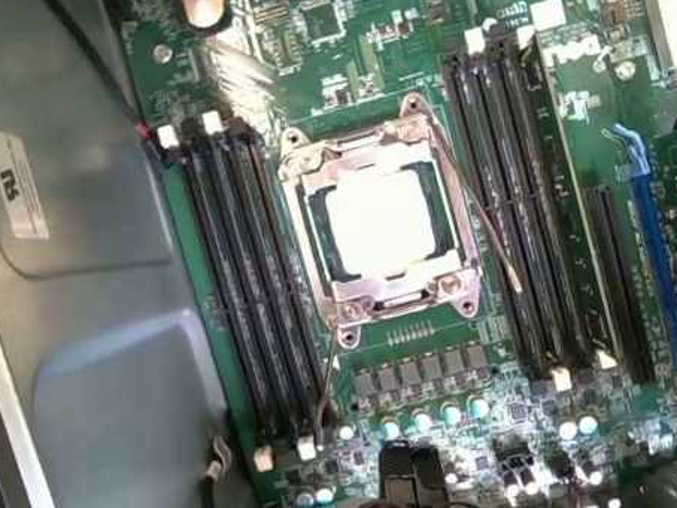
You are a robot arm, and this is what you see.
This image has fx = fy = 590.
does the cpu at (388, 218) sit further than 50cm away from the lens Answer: no
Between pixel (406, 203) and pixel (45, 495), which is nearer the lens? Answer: pixel (45, 495)
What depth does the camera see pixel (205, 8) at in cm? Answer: 26.5cm
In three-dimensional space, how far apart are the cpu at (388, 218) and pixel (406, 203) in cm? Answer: 1.0cm
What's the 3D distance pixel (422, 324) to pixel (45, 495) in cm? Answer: 17.6cm
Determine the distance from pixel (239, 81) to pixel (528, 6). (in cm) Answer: 13.1cm
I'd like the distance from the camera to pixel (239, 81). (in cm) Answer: 26.9cm
